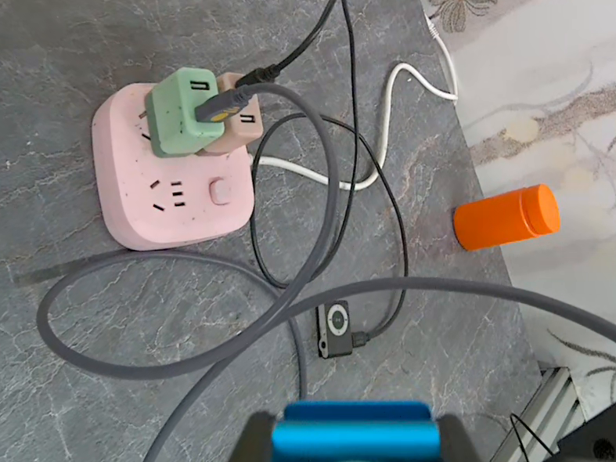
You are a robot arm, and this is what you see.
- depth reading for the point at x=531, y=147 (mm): 726
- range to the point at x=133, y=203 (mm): 323
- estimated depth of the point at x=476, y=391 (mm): 600
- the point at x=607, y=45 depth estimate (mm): 621
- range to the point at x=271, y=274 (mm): 425
